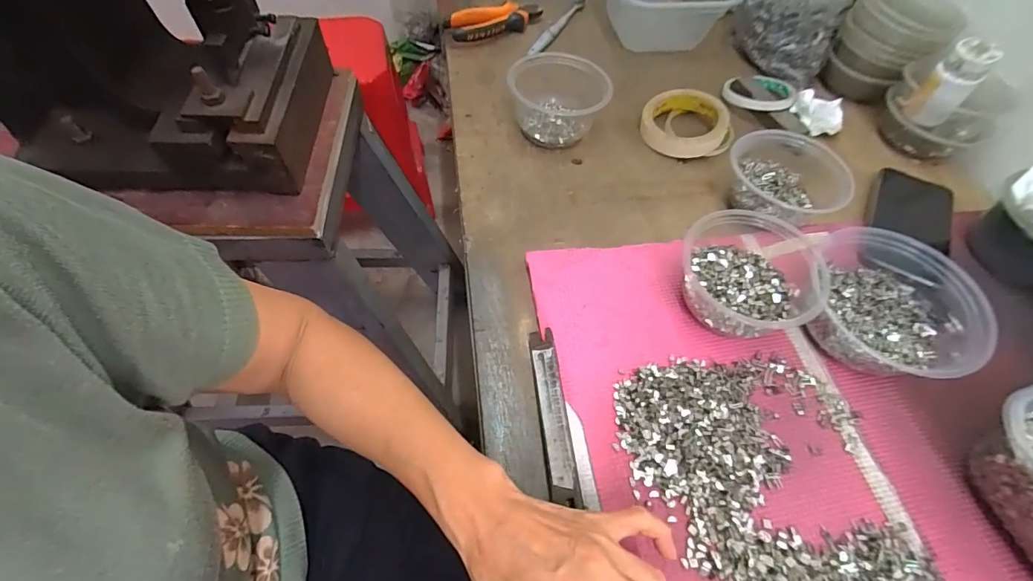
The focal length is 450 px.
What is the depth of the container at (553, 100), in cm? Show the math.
Opposite edges: (507, 86), (612, 86)
True size ≈ 12.5 cm
Size in the image = 612 − 507 = 105 px
Depth = focal length × true size / size in the image = 450 × 12.5 / 105 = 53.6 cm
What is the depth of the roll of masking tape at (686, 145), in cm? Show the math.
Opposite edges: (639, 124), (730, 124)
True size ≈ 11.2 cm
Size in the image = 730 − 639 = 91 px
Depth = focal length × true size / size in the image = 450 × 11.2 / 91 = 55.4 cm
